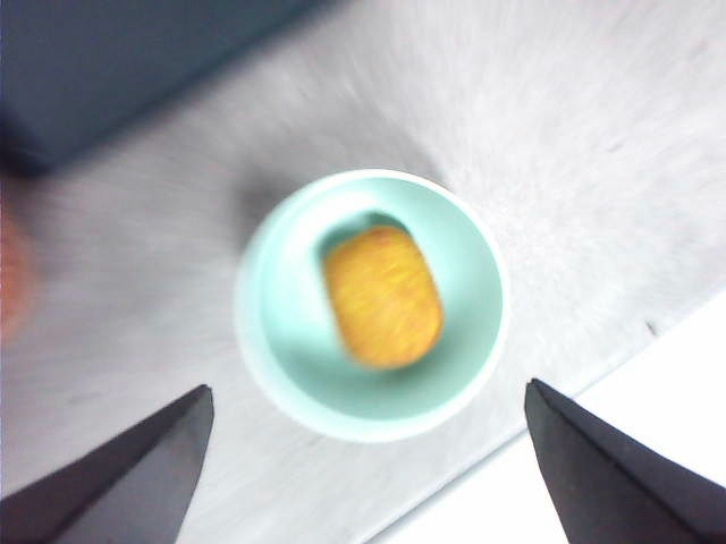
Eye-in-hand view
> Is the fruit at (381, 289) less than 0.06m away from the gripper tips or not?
No.
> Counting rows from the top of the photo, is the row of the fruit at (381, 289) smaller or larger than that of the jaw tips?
Smaller.
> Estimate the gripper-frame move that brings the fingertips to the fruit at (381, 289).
Right 0.004m, then down 0.023m, then forward 0.123m.
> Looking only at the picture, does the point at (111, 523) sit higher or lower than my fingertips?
Lower.
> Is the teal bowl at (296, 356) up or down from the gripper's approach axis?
Down.
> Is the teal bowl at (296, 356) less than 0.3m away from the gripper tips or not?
Yes.
